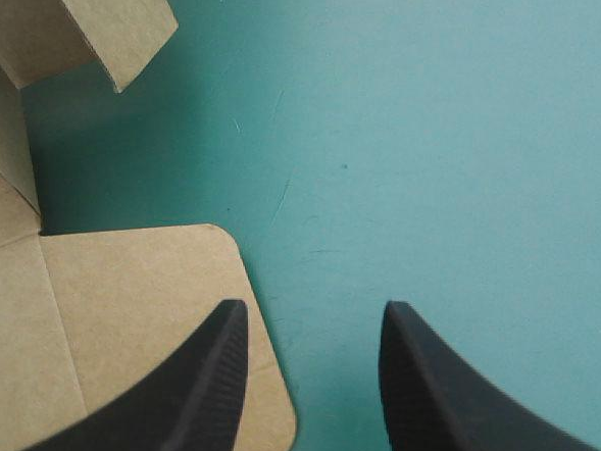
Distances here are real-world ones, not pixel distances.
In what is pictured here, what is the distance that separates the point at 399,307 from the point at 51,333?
0.723 feet

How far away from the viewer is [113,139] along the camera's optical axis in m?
0.319

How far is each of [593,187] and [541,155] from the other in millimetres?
33

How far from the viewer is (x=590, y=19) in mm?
318

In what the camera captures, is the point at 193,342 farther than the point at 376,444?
No

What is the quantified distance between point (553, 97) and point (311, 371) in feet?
0.713

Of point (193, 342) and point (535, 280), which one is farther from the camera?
point (535, 280)

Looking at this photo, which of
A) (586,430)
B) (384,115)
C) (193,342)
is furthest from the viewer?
(384,115)

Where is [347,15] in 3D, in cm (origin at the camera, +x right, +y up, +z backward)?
(3.2, 14.1, -33.4)

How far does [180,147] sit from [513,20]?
9.03 inches

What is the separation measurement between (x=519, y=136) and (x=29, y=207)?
286 mm

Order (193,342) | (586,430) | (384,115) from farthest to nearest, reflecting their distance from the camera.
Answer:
(384,115) > (586,430) > (193,342)

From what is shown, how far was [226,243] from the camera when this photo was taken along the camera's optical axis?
0.946 feet

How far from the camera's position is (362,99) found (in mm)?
315

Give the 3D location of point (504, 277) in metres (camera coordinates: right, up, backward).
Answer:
(0.111, -0.028, -0.276)

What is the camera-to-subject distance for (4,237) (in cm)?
28.6

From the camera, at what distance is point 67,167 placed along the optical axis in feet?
1.035

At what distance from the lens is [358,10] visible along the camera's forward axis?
33.5 centimetres

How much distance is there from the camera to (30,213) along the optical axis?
0.287 m

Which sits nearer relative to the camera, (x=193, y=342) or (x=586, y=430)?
(x=193, y=342)

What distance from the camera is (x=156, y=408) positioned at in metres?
0.076

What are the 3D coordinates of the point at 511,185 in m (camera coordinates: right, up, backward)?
(0.122, 0.023, -0.291)

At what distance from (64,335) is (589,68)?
0.340m
